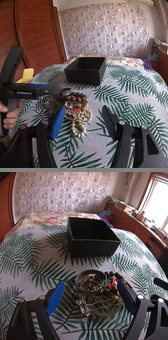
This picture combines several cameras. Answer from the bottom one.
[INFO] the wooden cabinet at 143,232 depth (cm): 104.0
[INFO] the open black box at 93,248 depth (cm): 18.5
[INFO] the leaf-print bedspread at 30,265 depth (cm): 15.9
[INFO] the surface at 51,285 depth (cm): 14.1
